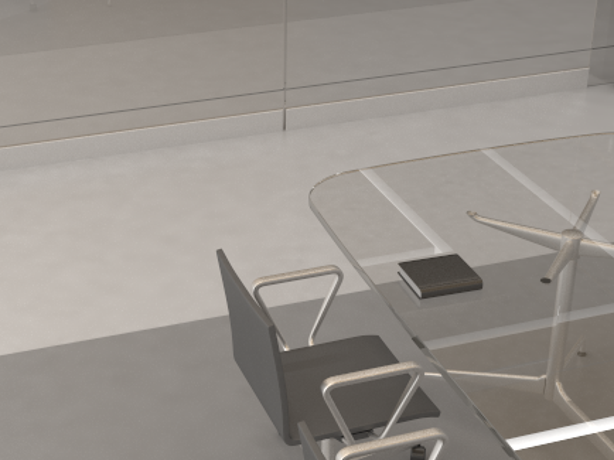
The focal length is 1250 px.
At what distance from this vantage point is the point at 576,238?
12.2ft

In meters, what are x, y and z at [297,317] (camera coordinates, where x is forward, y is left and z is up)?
(4.67, 0.04, -0.33)

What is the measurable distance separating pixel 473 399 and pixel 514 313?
0.42m

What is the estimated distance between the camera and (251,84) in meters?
6.06

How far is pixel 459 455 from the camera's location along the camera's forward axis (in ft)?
13.0

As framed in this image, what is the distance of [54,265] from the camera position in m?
4.99

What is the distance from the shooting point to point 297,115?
622 centimetres

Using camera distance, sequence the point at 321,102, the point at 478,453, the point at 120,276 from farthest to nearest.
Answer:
the point at 321,102, the point at 120,276, the point at 478,453

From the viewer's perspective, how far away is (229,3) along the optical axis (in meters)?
5.83

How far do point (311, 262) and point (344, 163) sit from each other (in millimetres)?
963

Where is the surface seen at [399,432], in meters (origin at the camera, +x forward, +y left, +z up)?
(4.07, -0.29, -0.65)

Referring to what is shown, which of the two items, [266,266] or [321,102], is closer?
[266,266]

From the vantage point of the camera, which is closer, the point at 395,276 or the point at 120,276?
the point at 395,276

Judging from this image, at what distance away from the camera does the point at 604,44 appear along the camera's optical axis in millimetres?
6726

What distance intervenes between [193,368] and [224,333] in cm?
25

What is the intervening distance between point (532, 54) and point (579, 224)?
115 inches

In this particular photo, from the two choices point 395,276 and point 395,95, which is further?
point 395,95

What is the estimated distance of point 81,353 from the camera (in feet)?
14.5

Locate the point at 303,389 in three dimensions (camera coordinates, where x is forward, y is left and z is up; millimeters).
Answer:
(3533, 12, -448)

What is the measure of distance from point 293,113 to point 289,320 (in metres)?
1.79

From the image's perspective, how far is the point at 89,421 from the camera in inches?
161

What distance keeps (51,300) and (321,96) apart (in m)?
2.04

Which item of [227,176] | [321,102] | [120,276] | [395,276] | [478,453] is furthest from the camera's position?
[321,102]
